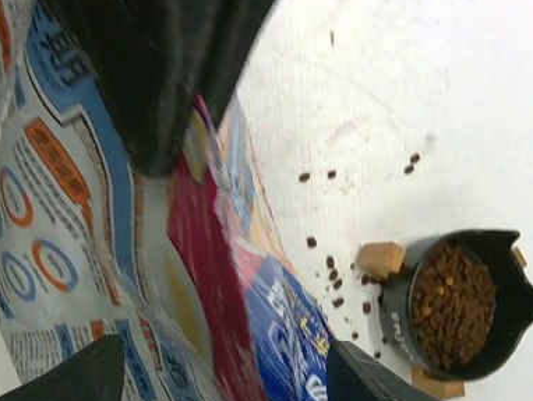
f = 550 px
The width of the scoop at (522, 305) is 5.1 in.
